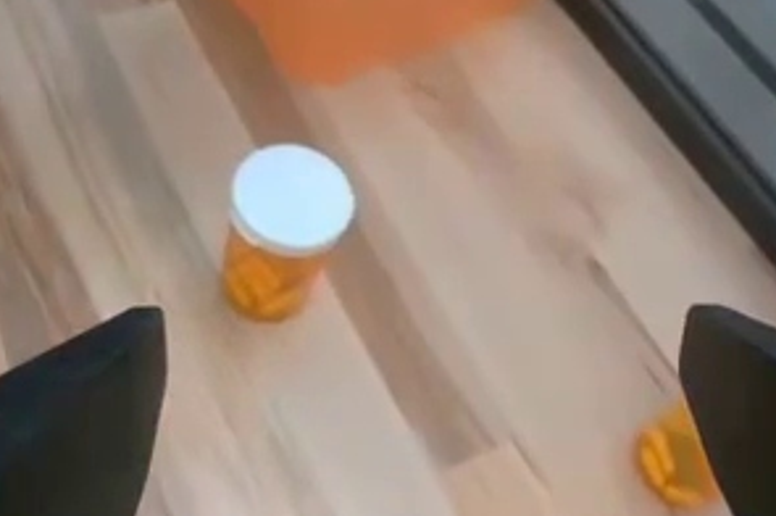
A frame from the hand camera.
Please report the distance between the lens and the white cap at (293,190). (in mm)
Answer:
313 millimetres.
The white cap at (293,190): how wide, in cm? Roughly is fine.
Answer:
4 centimetres.
